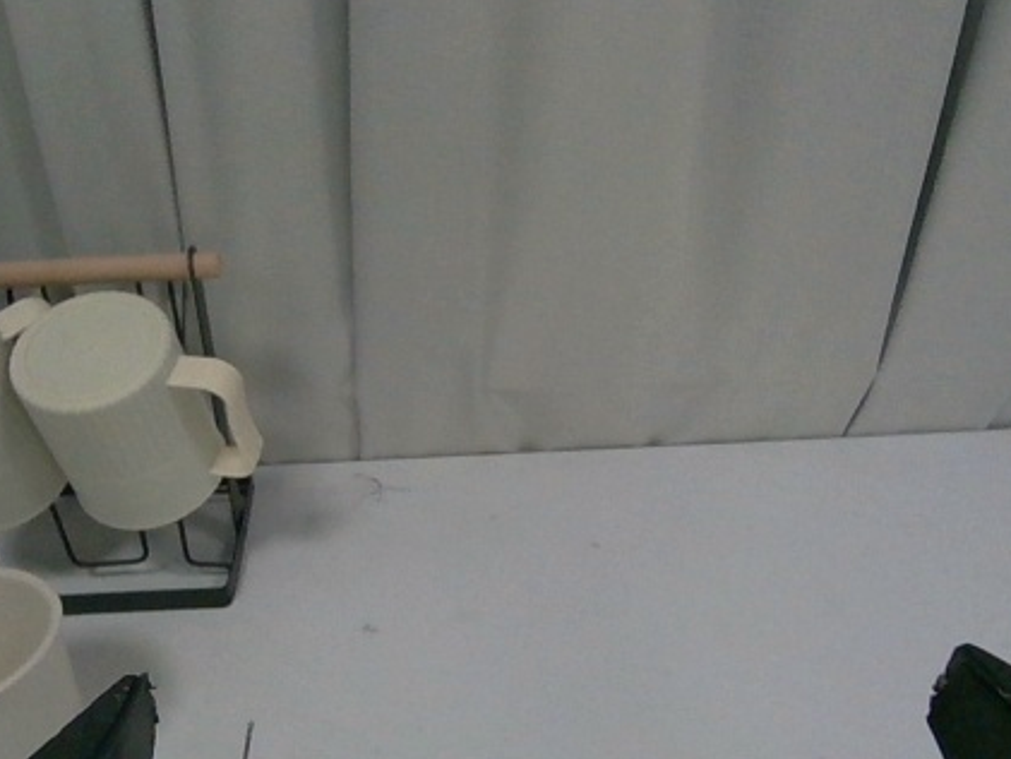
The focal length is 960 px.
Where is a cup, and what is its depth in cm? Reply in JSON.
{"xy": [104, 380], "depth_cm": 42.3}
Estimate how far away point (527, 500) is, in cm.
61.1
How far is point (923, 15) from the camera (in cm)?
48.4
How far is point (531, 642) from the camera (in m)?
0.50
